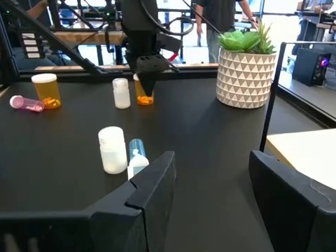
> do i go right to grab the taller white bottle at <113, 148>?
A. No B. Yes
A
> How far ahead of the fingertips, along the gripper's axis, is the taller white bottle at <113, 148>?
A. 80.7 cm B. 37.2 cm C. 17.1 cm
C
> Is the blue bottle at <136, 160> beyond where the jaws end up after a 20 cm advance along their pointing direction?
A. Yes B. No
B
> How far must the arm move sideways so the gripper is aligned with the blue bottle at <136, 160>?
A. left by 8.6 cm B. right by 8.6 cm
A
